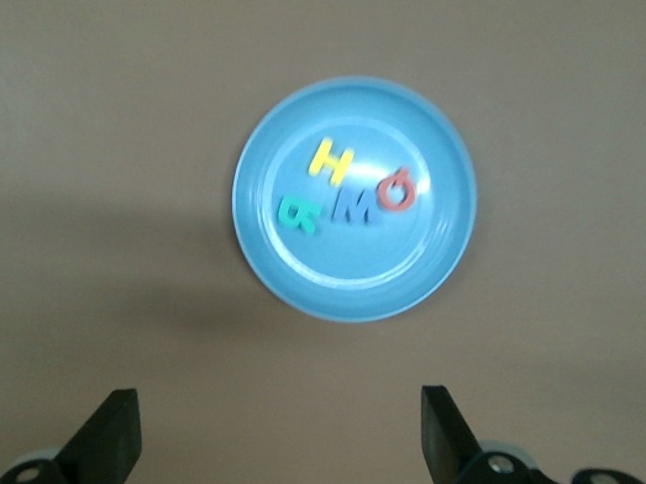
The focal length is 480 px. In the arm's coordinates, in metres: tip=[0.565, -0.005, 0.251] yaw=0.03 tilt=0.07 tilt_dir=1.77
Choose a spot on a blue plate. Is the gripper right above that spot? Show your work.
Blue plate: at (355, 195)
Going straight down, the gripper lands at: (301, 276)
Error right in the picture ≈ 0.046 m
Error up in the picture ≈ 0.069 m
Picture right, in the arm's axes = (cos(yaw), sin(yaw)) = (cos(0.03), sin(0.03)) = (1.000, 0.030)
Picture up, in the arm's axes = (-sin(yaw), cos(yaw)) = (-0.030, 1.000)
Move = error right * picture right + error up * picture up = 0.046 * (1.000, 0.030) + 0.069 * (-0.030, 1.000) = (0.044, 0.070) m
New position = tip + move = (0.565, -0.005) + (0.044, 0.070) = (0.609, 0.065) m
Length of the move = sqrt(0.044^2 + 0.070^2) = 0.083 m
Lined up (within 0.02 m)? 0.083 >= 0.02, so no
